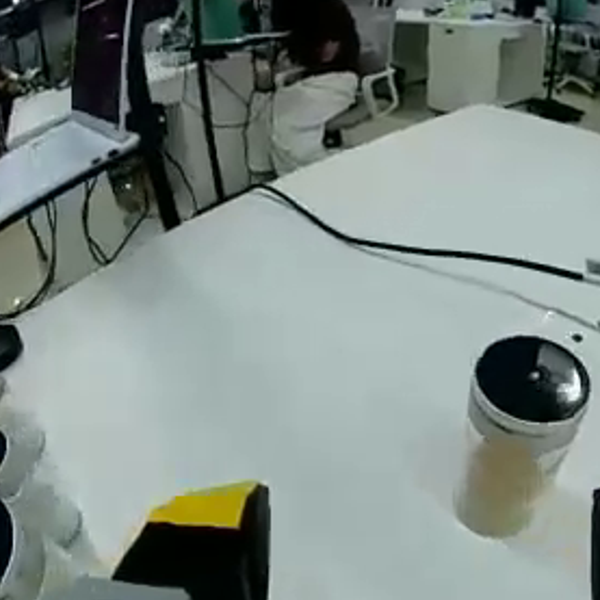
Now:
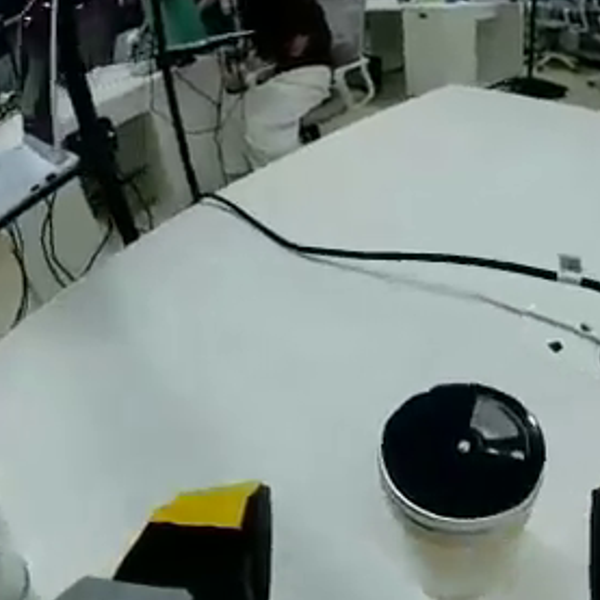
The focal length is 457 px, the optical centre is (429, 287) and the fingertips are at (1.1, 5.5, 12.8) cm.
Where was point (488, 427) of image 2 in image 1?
[557, 361]
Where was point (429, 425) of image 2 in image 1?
[498, 366]
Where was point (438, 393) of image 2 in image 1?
[504, 343]
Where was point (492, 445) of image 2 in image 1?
[561, 373]
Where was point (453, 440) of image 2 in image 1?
[524, 373]
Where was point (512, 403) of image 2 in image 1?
[566, 352]
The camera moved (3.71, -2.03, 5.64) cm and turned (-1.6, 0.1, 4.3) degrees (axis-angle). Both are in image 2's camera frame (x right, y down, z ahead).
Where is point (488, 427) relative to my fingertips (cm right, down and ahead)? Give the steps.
In image 1: (557, 361)
Lens distortion: small
Corrected for the turn = (557, 361) rotated by (1.6, -0.1, -4.3) degrees = (560, 338)
Parallax in y = 338 - 427 = -89 px
Pixels from centre = 338 - 287 = 51 px
Depth = (focal length * move down - pixels from centre * move ahead) / parallax = (457 * (-2.03) - 51 * 5.64) / (-89) = (-927.71 - 287.64) / (-89) = -1215.35 / (-89) = 13.7 cm
Right of the camera: about 1.9 cm
Down from the camera: about 4.4 cm
From the fingertips = (right, down, depth) - fingertips = (1.9, 4.4, 13.7) - (1.1, 5.5, 12.8) = (0.8, -1.1, 0.9) cm
Between the fingers? maybe
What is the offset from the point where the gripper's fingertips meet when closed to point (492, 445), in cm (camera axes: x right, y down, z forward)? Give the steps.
In image 1: (561, 373)
Lens distortion: small
Corrected for the turn = (561, 373) rotated by (1.6, -0.1, -4.3) degrees = (565, 350)
Parallax in y = 350 - 445 = -95 px
Pixels from centre = 350 - 287 = 63 px
Depth = (focal length * move down - pixels from centre * move ahead) / parallax = (457 * (-2.03) - 63 * 5.64) / (-95) = (-927.71 - 355.32) / (-95) = -1283.03 / (-95) = 13.5 cm
Right of the camera: about 2.0 cm
Down from the camera: about 4.9 cm
From the fingertips = (right, down, depth) - fingertips = (2.0, 4.9, 13.5) - (1.1, 5.5, 12.8) = (0.9, -0.6, 0.7) cm
Between the fingers? maybe
